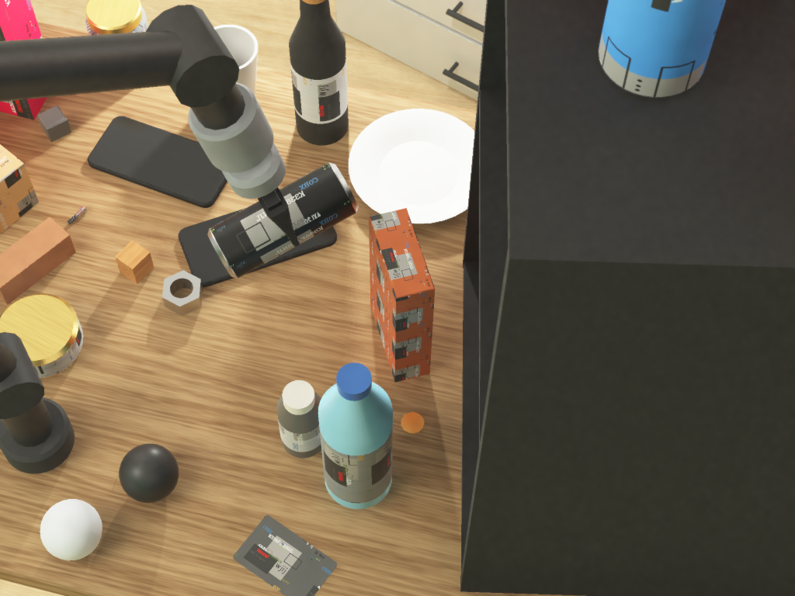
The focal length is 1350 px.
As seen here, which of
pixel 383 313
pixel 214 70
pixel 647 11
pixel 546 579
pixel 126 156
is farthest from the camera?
pixel 126 156

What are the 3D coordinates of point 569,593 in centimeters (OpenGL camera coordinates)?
(16.1, -27.6, -126.4)

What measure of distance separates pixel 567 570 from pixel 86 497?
0.47 meters

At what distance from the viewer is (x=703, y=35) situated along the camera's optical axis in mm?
780

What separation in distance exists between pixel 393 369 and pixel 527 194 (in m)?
0.60

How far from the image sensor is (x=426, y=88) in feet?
8.51

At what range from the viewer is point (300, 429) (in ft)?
4.20

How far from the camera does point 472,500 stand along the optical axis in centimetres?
109.7

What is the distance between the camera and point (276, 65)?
2621 mm

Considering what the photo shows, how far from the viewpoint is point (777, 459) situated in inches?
38.92

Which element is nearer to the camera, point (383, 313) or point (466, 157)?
point (383, 313)

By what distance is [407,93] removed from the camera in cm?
258.8

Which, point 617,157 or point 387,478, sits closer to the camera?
point 617,157

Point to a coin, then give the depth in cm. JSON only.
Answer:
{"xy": [412, 423], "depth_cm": 135.5}

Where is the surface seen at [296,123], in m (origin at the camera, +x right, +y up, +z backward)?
(-0.114, 0.197, -1.529)

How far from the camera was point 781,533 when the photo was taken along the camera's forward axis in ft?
3.66

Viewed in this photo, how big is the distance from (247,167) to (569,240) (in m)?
0.42

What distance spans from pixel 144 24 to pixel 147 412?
452 mm

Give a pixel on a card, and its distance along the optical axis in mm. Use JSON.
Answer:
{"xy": [284, 559], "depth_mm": 1283}
